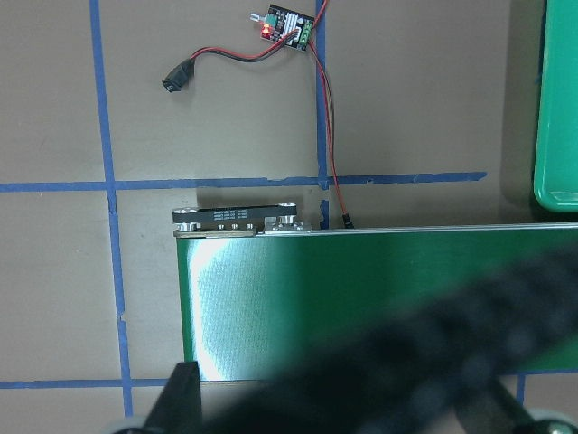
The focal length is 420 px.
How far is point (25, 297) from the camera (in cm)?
49.4
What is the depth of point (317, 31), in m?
0.452
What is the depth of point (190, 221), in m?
0.412
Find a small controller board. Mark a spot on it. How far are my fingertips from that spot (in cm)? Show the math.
Where the fingertips would meet: pixel (323, 369), depth ≈ 16.0 cm
Small controller board: pixel (280, 22), depth ≈ 44.3 cm
Forward = object depth - fingertip depth = 44.3 - 16.0 = 28.3 cm
Right of the fingertips ≈ -2.4 cm
Down from the fingertips ≈ -26.5 cm
Straight-line distance = sqrt(forward^2 + right^2 + down^2) = sqrt(28.3^2 + (-2.4)^2 + (-26.5)^2) = 38.8 cm
